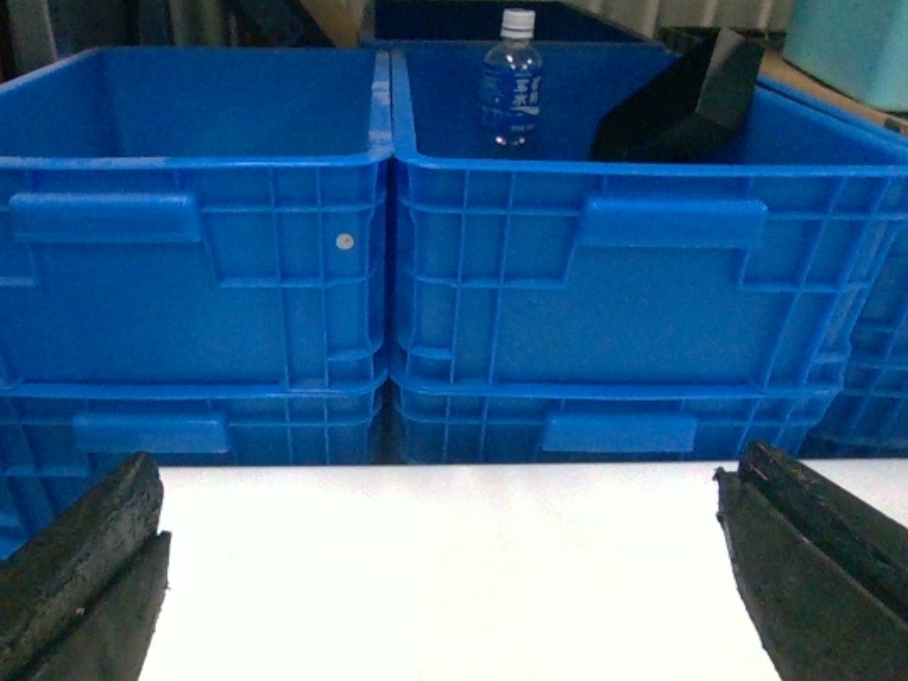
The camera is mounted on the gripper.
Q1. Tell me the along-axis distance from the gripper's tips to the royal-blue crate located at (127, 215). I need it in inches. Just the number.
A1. 10.7

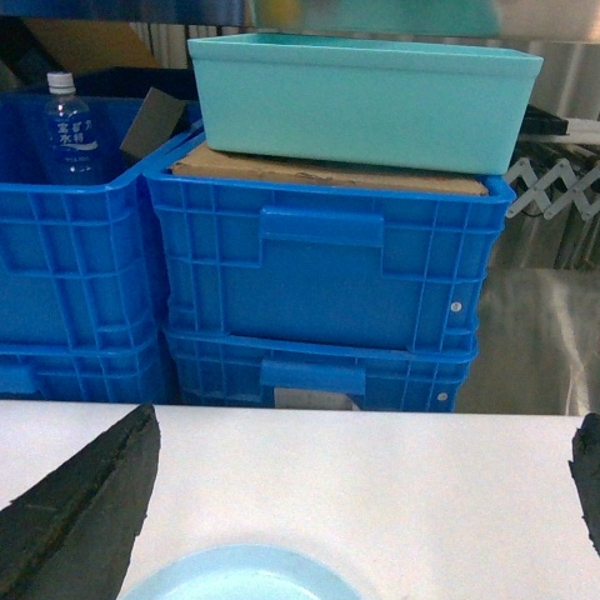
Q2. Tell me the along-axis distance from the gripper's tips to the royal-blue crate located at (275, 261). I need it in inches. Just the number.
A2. 13.0

